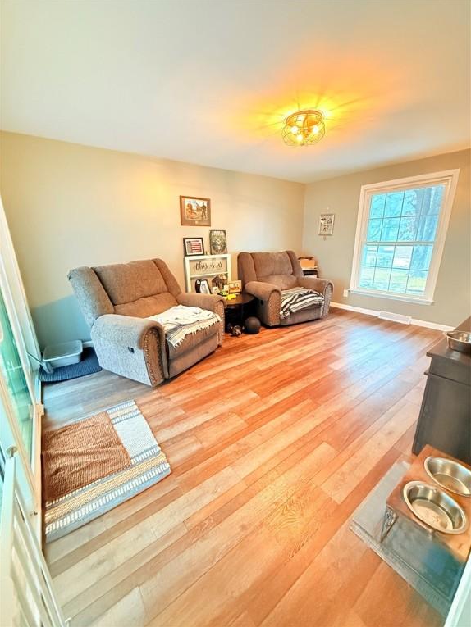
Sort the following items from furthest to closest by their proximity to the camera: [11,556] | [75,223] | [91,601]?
1. [75,223]
2. [91,601]
3. [11,556]

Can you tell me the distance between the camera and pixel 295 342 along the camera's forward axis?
3.02 metres

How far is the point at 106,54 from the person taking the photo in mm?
1343

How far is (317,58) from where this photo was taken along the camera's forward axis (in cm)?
138

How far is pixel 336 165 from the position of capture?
3496 mm

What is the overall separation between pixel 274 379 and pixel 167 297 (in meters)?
1.57

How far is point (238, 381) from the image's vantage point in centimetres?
221

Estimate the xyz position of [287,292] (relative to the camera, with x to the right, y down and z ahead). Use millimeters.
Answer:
(825, -335, 3835)

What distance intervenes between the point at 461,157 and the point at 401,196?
71 cm

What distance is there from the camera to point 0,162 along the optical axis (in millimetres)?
2175

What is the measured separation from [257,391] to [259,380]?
162 mm

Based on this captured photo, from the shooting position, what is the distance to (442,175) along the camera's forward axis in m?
3.07

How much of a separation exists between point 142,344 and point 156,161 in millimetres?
2372

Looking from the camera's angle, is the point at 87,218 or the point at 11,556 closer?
the point at 11,556

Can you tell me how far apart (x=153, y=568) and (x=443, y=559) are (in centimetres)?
112

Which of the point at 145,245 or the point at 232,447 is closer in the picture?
the point at 232,447

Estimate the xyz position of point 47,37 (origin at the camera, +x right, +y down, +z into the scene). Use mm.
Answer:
(-956, -1403, 1230)

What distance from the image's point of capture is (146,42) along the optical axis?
4.15 feet

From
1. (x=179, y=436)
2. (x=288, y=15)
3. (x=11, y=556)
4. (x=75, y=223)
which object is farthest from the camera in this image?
(x=75, y=223)

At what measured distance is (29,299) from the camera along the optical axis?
250cm

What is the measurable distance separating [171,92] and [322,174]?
3007mm

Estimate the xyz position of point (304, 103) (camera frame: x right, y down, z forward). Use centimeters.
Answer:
(52, -159, 184)

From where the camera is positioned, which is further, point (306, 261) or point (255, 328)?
point (306, 261)
